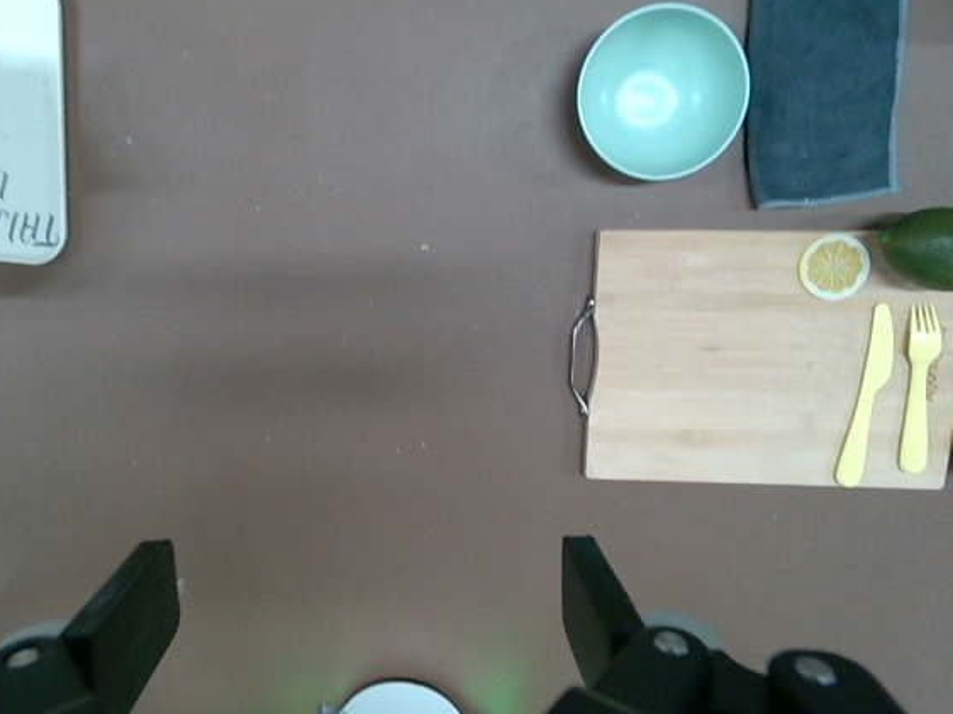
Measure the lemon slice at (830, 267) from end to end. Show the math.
Physical size ≈ 5.9 cm
Edges: (799, 267), (869, 267)
Size in the image = 869 - 799 = 70 px
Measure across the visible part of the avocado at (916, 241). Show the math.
Physical size ≈ 5.8 cm
Edges: (916, 212), (916, 284)
Size in the image = 284 - 212 = 72 px
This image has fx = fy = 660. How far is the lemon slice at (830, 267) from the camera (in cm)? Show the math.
Depth = focal length * physical size / size in the image = 660 * 5.9 / 70 = 55.6 cm
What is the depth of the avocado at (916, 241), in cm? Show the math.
Depth = focal length * physical size / size in the image = 660 * 5.8 / 72 = 53.2 cm
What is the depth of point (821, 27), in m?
0.542
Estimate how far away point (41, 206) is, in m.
0.616
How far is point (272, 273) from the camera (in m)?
0.619
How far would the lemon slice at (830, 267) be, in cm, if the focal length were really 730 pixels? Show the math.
Depth = focal length * physical size / size in the image = 730 * 5.9 / 70 = 61.5 cm
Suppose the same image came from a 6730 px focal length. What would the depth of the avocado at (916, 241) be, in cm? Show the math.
Depth = focal length * physical size / size in the image = 6730 * 5.8 / 72 = 542.1 cm
